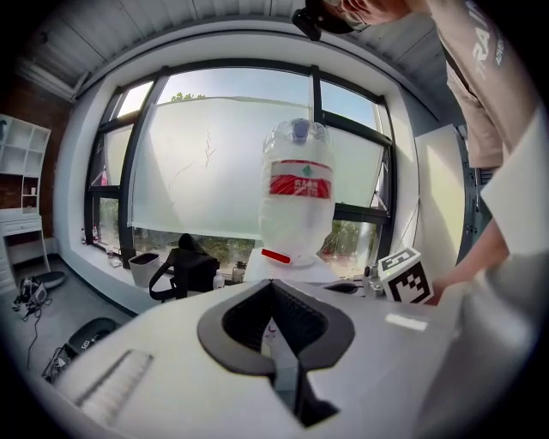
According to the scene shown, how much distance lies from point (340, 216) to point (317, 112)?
35.79 inches

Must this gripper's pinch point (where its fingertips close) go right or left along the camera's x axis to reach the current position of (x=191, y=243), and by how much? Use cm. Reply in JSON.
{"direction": "left", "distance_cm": 55.1}

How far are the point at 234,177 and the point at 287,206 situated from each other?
0.764 meters

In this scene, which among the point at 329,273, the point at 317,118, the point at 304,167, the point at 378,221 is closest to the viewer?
the point at 304,167

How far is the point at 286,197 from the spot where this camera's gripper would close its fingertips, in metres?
0.266

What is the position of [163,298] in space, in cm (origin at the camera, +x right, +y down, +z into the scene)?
(-70.9, 53.3, 61.0)

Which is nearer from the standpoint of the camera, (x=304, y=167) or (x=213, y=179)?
(x=304, y=167)

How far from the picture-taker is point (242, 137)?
95.1 centimetres

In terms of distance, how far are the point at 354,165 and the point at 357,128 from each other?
1.215 ft

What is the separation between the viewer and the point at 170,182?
927 mm

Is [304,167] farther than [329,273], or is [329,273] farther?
[329,273]

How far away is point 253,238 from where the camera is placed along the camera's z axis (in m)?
1.034

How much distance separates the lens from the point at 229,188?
97.9cm

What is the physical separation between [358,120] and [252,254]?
165.5 cm

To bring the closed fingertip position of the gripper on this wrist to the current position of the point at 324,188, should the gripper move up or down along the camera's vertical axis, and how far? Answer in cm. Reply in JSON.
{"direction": "up", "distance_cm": 13.8}

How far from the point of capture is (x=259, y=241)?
1.051 m

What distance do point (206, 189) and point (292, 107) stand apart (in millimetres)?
1055

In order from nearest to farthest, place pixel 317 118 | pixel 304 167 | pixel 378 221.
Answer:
pixel 304 167
pixel 317 118
pixel 378 221

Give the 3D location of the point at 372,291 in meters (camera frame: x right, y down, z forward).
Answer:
(0.144, 0.106, 0.143)

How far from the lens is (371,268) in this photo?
176 millimetres

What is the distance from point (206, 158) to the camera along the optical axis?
0.940 metres

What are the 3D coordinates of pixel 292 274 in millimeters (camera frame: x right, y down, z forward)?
(62, 173, 368)

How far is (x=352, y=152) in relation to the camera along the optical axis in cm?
106.5

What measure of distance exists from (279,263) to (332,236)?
0.926 meters

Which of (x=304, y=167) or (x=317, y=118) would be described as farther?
(x=317, y=118)

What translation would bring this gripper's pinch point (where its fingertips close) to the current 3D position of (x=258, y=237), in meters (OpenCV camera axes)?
(-0.119, 0.107, 0.926)

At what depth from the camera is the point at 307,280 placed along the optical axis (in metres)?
0.344
